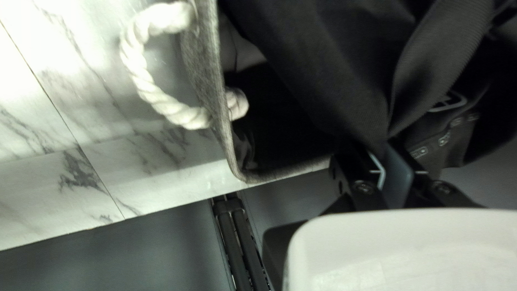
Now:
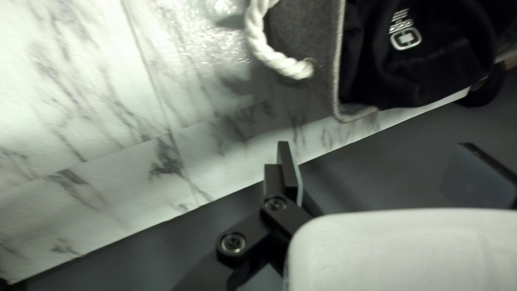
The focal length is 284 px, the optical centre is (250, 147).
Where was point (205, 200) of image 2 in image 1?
[132, 213]
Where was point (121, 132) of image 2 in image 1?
[14, 142]
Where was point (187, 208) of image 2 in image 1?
[110, 220]
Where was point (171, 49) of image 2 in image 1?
[66, 59]
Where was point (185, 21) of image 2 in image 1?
[80, 30]
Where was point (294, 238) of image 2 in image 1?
on the gripper
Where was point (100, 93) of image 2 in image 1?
out of view
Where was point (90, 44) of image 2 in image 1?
out of view
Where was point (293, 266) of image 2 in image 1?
on the gripper
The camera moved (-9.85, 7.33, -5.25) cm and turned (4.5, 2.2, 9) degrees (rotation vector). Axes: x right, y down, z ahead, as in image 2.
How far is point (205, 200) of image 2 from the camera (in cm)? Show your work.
Match in image 1: (132, 213)
Lens distortion: small
With the camera's turn undone = (132, 213) rotated by (-4.5, -2.2, -9) degrees = (130, 258)
Shift in x = 130 - 205 = -75 px
Pixels from centre = 130 - 250 = -120 px
Depth = (focal length · move right - pixels from centre · move ahead) / shift = (284 · (-9.85) - (-120) · (-5.25)) / (-75) = (-2797.4 - 630) / (-75) = -3427.4 / (-75) = 45.7 cm
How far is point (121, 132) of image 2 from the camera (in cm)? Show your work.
Match in image 1: (14, 142)
Lens distortion: small
With the camera's turn undone = (14, 142) rotated by (-4.5, -2.2, -9) degrees = (-3, 204)
Shift in x = -3 - 121 = -124 px
Pixels from centre = -3 - 250 = -253 px
Depth = (focal length · move right - pixels from centre · move ahead) / shift = (284 · (-9.85) - (-253) · (-5.25)) / (-124) = (-2797.4 - 1328.25) / (-124) = -4125.65 / (-124) = 33.3 cm
